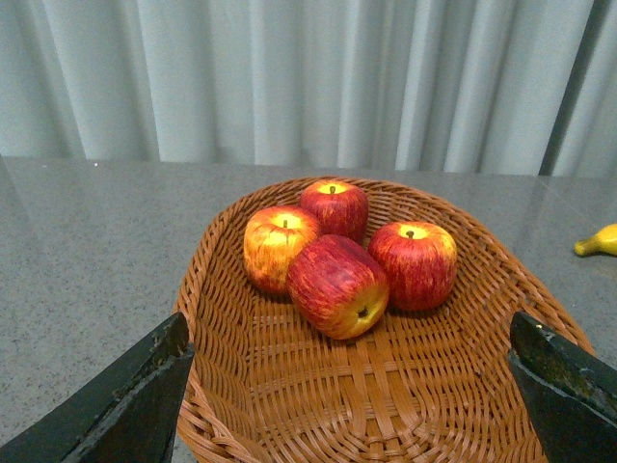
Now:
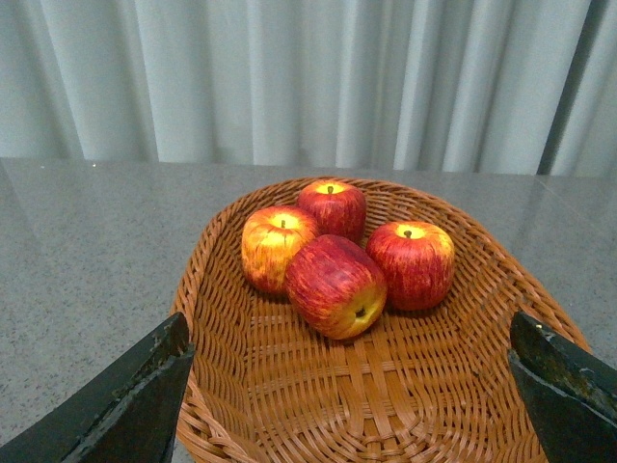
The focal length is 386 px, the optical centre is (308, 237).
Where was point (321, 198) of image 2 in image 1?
[323, 198]
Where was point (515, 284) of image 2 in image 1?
[518, 284]
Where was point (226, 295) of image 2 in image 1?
[228, 295]
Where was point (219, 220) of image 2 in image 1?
[221, 220]
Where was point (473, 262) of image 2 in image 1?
[476, 263]
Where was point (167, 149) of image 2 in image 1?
[168, 149]
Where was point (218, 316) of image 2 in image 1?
[220, 316]
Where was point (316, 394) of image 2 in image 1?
[318, 393]
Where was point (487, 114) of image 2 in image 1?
[489, 114]
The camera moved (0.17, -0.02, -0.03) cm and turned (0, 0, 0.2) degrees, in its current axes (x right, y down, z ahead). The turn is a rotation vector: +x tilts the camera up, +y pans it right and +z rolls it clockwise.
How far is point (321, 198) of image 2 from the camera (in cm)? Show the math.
Same point in image 1: (323, 198)
Lens distortion: small
Corrected for the turn = (323, 198) rotated by (0, 0, -0.2) degrees = (323, 198)
Parallax in x = 323 - 321 = 2 px, too small to triangulate
Depth by eye ≈ 35.2 cm
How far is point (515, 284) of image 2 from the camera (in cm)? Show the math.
Same point in image 1: (518, 284)
Lens distortion: small
Corrected for the turn = (518, 284) rotated by (0, 0, -0.2) degrees = (518, 283)
Parallax in x = 518 - 515 = 3 px, too small to triangulate
Depth by eye ≈ 26.9 cm
